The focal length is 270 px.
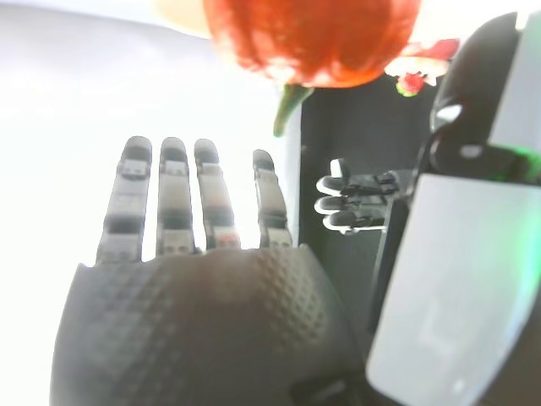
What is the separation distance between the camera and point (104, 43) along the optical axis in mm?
204

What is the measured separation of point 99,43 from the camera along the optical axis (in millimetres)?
202

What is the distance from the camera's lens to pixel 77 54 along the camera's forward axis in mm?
193

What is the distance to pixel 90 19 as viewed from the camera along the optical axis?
0.19 metres

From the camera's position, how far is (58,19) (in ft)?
0.58

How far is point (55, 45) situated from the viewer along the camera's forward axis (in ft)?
0.59

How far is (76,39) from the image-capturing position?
0.620 ft
